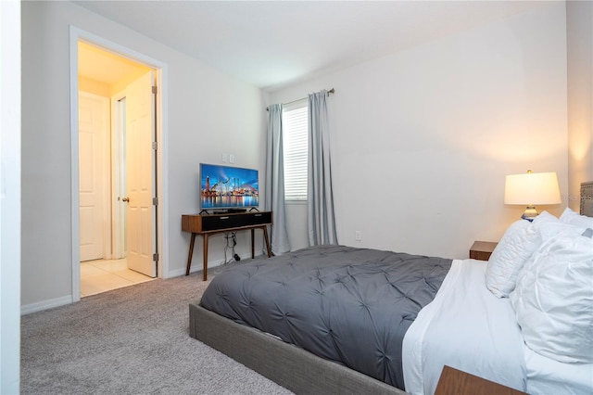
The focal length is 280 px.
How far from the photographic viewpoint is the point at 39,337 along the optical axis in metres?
1.93

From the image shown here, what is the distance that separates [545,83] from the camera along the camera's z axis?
106 inches

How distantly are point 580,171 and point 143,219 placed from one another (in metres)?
4.41

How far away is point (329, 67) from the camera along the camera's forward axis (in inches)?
153

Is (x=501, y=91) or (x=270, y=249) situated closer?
(x=501, y=91)

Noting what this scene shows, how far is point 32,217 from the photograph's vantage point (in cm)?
241

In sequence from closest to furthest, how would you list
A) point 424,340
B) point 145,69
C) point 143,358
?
point 424,340 < point 143,358 < point 145,69

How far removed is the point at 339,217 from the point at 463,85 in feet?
7.04

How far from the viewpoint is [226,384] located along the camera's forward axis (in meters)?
1.45

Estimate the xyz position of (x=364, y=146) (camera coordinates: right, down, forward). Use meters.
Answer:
(0.91, -0.69, 3.78)

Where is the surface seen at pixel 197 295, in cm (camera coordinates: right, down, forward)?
(-97, 96, 278)

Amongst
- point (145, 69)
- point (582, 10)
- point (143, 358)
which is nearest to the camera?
point (143, 358)

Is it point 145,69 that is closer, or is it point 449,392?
point 449,392

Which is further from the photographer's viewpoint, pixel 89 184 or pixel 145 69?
pixel 89 184

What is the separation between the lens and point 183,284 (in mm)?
3129

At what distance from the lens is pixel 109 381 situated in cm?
149

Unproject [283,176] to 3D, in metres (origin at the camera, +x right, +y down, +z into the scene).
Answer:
(-0.20, -0.34, 4.54)

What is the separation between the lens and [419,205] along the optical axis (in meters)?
3.37

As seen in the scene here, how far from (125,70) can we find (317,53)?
9.05ft

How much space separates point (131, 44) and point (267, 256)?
3.22 m

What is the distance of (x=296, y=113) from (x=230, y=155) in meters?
1.26

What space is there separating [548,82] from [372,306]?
2.95m

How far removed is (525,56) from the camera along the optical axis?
2.77 m
